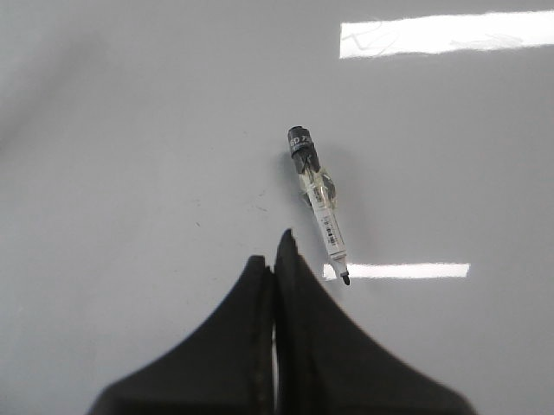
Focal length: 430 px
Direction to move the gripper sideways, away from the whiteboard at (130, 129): right.
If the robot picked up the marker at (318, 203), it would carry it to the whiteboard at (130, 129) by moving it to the left in the frame.
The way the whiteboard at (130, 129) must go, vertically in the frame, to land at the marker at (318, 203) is down.
